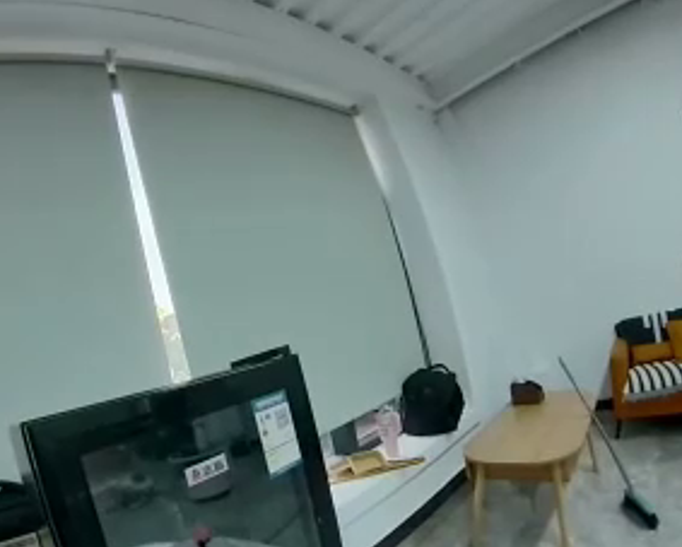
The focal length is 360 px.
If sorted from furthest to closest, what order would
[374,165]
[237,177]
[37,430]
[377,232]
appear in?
[374,165] → [377,232] → [237,177] → [37,430]

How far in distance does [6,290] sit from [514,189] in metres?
3.436

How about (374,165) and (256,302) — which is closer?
(256,302)

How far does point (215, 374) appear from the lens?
1.524 ft

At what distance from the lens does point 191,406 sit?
40.7 centimetres

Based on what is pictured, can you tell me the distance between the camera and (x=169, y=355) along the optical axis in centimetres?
125.5

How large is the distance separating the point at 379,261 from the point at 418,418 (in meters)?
0.980

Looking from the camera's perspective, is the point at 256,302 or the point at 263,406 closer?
the point at 263,406

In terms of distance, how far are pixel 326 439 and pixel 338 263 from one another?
96.1cm

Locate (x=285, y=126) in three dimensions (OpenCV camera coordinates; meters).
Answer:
(-0.294, -0.891, 2.232)

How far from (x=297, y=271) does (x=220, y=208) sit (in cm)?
49.4

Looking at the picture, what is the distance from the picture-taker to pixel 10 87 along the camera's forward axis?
3.669 ft

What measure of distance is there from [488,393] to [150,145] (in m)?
2.557

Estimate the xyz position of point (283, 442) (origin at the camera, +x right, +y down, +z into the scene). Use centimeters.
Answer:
(-7.6, 24.9, 50.5)

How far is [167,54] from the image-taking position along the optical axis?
1.676m

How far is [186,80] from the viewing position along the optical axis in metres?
1.816

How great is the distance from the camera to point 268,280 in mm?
1726

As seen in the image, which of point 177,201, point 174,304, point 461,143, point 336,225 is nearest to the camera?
point 174,304

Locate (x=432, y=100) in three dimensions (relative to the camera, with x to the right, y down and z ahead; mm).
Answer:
(862, -1543, 3425)

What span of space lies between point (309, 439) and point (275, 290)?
4.058ft

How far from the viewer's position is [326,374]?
1809 millimetres

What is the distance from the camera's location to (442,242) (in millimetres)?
2643

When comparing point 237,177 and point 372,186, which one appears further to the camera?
point 372,186
